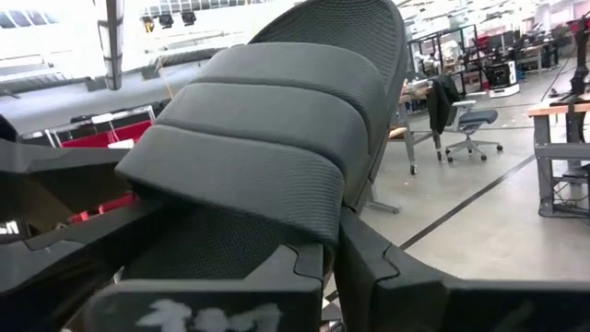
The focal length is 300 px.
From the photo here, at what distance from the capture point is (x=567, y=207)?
2111mm

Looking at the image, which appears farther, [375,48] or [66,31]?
[66,31]

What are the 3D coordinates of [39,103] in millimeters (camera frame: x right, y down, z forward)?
(-3599, -912, 4089)

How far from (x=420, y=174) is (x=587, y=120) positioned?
1623 millimetres

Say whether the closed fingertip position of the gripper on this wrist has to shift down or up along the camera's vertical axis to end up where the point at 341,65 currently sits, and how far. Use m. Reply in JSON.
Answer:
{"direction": "up", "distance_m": 0.056}

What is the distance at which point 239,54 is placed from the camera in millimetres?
129

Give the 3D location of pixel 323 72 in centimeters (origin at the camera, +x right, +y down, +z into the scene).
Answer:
(0.9, -3.5, 10.7)

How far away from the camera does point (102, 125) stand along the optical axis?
11.396 feet

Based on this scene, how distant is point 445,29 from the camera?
4480 mm

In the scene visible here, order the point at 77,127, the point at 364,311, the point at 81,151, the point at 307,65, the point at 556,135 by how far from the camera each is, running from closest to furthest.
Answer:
the point at 364,311 < the point at 307,65 < the point at 81,151 < the point at 556,135 < the point at 77,127

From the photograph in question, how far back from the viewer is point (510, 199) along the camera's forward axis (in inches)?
98.88

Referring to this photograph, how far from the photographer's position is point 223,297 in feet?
0.114

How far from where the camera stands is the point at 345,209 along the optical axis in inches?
3.89

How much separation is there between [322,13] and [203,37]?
4798mm

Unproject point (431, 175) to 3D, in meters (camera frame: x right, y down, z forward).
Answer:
(1.591, 0.078, 3.481)

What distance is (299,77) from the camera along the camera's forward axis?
108 millimetres

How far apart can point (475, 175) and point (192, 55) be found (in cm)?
412.6

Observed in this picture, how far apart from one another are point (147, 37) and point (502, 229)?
4.638 m

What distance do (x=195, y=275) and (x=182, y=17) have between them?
4.812 meters

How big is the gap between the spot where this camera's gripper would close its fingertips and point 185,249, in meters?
0.058

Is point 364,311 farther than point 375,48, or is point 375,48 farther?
point 375,48

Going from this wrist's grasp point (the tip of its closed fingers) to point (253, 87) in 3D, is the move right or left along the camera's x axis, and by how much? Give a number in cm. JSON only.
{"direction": "left", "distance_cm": 2.7}

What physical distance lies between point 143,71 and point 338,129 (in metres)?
5.061

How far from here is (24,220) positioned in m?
0.135

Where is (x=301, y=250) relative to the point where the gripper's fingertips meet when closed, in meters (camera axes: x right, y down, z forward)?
(-0.009, 0.001, -0.039)

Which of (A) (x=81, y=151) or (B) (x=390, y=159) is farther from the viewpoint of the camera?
(B) (x=390, y=159)

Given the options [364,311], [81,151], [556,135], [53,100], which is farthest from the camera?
[53,100]
